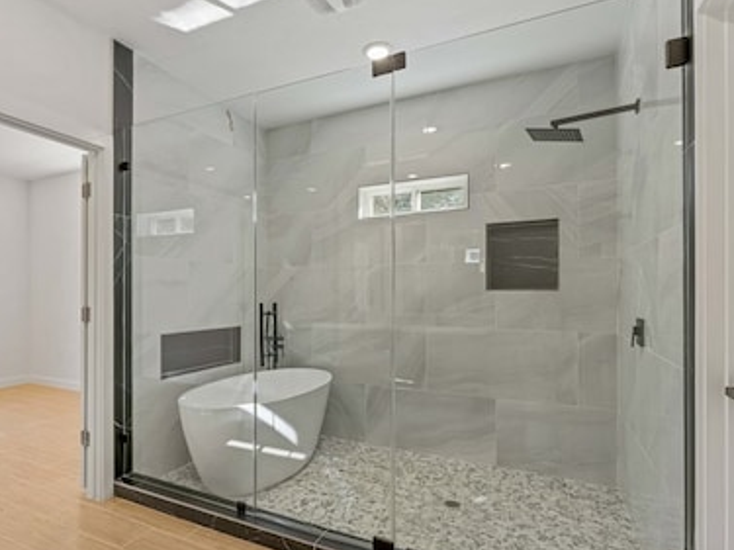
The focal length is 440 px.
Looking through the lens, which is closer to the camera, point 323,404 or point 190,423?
point 190,423

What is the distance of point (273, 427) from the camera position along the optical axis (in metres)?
2.70

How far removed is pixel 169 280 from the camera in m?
2.80

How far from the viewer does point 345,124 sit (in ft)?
10.5

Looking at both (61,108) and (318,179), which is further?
(318,179)

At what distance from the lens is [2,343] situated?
16.0 feet

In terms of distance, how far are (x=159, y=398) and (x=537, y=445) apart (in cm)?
236

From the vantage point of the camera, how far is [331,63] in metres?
2.98

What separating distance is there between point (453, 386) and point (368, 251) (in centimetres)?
110

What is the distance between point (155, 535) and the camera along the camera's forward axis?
1.95 metres

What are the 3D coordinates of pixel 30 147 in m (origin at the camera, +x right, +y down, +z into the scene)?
(-3.43, -1.28, 4.09)

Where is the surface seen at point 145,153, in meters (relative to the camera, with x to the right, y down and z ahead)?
(-1.40, -0.75, 2.62)

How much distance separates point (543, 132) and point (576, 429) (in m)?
1.76

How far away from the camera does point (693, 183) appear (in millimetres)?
1478

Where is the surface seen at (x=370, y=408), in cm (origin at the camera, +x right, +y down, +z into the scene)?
(0, 98, 318)

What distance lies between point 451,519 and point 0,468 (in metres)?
2.87

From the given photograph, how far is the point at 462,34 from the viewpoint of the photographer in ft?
8.97

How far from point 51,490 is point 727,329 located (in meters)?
3.21

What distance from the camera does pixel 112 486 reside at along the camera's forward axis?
7.53 feet

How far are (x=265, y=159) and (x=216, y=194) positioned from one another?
0.45m

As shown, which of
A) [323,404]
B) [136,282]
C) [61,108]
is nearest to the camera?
[61,108]

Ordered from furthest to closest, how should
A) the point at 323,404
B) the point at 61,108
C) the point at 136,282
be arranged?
the point at 323,404, the point at 136,282, the point at 61,108

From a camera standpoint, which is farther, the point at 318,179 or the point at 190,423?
the point at 318,179
